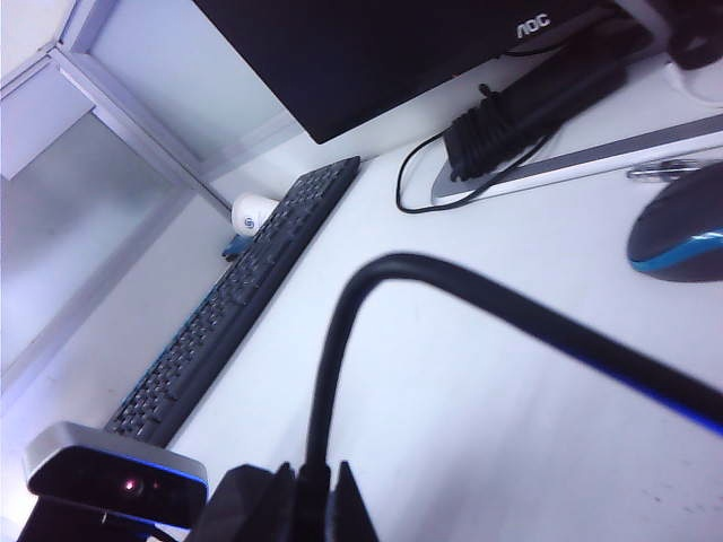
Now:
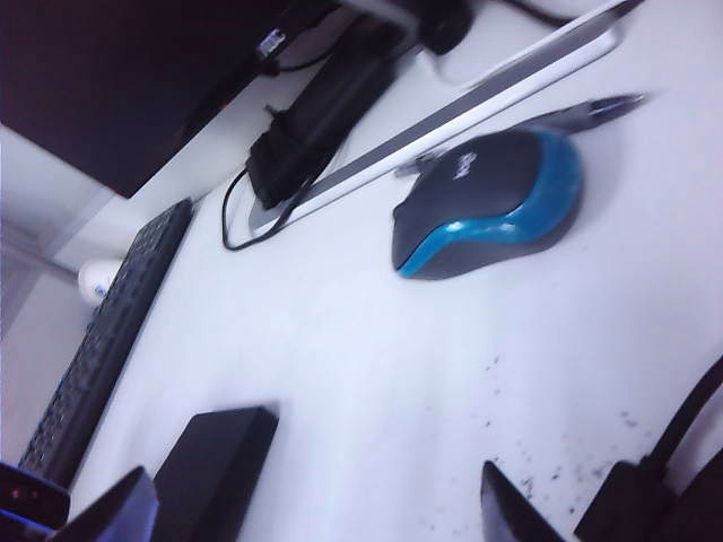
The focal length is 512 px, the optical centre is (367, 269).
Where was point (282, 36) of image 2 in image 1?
[547, 21]
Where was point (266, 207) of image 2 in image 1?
[455, 178]
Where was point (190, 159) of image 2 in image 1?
[374, 121]
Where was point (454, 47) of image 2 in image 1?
[707, 65]
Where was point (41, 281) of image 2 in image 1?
[194, 202]
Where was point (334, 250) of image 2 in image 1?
[540, 232]
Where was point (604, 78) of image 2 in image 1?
out of view
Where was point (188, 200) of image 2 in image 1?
[358, 158]
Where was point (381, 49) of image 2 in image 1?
[621, 51]
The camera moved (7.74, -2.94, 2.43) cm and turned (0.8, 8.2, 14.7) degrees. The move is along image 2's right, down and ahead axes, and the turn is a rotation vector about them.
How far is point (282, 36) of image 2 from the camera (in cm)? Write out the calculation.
Same point in image 1: (547, 21)
Lens distortion: small
With the camera's turn undone = (547, 21) rotated by (-0.8, -8.2, -14.7) degrees = (404, 10)
Disparity in x = 404 - 282 = 122 px
Pixels from centre = 404 - 367 = 37 px
Depth = (focal length * move right - pixels from centre * move ahead) / disparity = (512 * 7.74 - 37 * 2.43) / 122 = (3962.88 - 89.91) / 122 = 3872.97 / 122 = 31.7 cm
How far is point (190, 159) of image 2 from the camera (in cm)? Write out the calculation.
Same point in image 1: (374, 121)
Lens distortion: small
With the camera's turn undone = (374, 121) rotated by (-0.8, -8.2, -14.7) degrees = (264, 139)
Disparity in x = 264 - 190 = 74 px
Pixels from centre = 264 - 367 = -103 px
Depth = (focal length * move right - pixels from centre * move ahead) / disparity = (512 * 7.74 - (-103) * 2.43) / 74 = (3962.88 - (-250.29)) / 74 = 4213.17 / 74 = 56.9 cm
